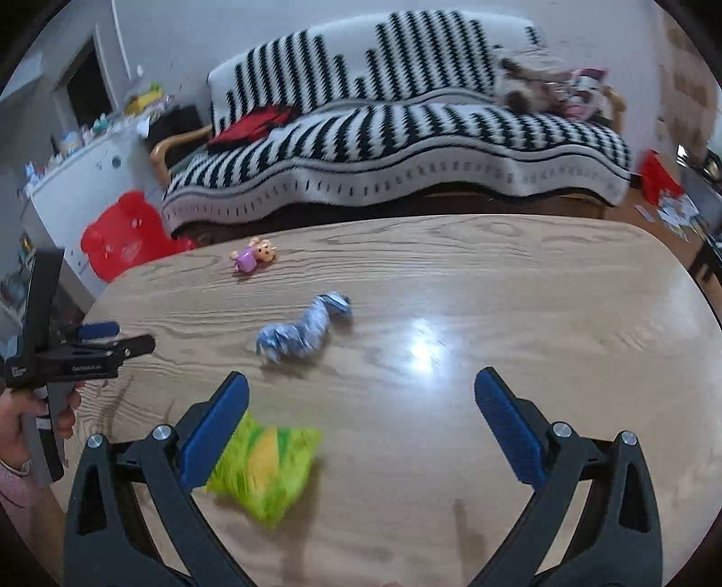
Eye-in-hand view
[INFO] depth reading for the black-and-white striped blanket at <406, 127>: 61.6 centimetres
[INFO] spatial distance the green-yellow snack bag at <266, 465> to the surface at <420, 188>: 69.9 centimetres
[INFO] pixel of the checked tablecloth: Checked tablecloth not visible
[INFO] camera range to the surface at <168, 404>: 22.5 centimetres
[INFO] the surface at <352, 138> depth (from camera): 64.3 centimetres
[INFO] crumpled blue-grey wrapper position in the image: <305, 332>
